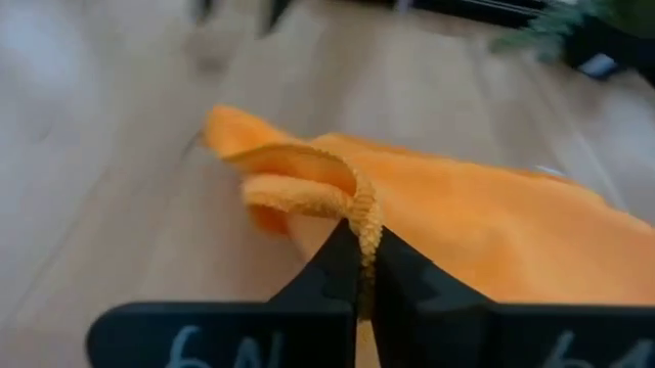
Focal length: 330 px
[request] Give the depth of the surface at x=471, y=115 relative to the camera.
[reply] Approximately 29.7 cm
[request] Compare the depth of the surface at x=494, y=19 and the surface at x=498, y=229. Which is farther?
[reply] The surface at x=494, y=19
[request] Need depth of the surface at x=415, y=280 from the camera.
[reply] Approximately 6.6 cm
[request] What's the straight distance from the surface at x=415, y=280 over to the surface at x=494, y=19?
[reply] Approximately 45.1 cm
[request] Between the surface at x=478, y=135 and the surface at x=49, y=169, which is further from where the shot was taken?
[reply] The surface at x=478, y=135
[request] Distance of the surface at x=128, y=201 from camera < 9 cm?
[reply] No
